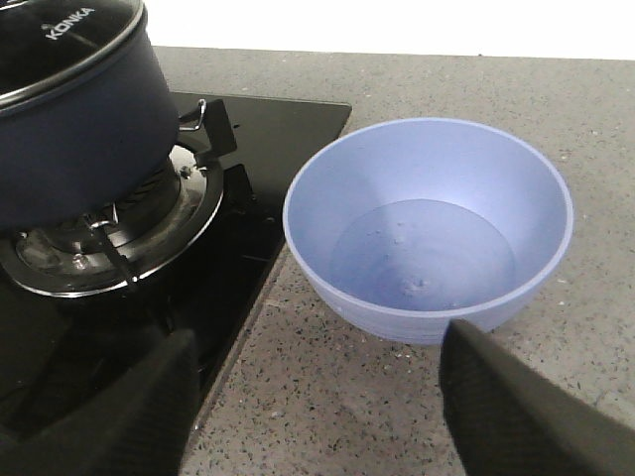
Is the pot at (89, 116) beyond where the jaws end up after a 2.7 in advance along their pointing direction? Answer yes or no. Yes.
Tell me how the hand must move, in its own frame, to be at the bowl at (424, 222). Right 2.7 in, down 1.5 in and forward 7.8 in.
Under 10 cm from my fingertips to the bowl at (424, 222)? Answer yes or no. No.
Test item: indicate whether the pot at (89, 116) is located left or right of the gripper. left
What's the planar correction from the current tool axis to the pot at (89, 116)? Left 4.9 in and up 1.3 in.
